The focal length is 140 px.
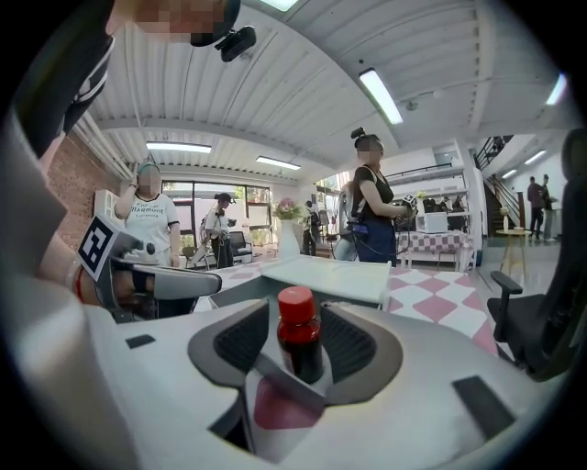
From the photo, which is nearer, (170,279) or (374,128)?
(170,279)

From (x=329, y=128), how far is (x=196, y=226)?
14.204ft

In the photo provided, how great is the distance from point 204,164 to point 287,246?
4255 mm

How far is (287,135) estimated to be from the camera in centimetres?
262.6

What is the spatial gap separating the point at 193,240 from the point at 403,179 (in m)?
5.839

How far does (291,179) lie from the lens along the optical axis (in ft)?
16.465

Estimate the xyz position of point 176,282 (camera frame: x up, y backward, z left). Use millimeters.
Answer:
(-54, -116, 124)

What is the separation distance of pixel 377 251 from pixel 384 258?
64 mm

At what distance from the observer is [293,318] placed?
11.1cm

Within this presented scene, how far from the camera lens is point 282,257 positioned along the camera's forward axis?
630mm

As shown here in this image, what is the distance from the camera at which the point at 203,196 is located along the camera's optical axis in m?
3.774

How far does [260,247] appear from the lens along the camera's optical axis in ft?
14.318

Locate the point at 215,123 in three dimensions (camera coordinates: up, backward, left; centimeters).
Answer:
(196.4, -193.5, 141.3)

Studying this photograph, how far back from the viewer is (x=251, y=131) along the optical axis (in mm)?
2367

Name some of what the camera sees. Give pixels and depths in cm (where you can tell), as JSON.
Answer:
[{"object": "bottle", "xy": [299, 335]}, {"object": "box", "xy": [330, 277], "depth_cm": 23.3}]

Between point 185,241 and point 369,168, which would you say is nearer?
point 369,168

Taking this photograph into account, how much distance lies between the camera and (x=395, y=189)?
3.150 meters

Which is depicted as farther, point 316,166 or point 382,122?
point 316,166
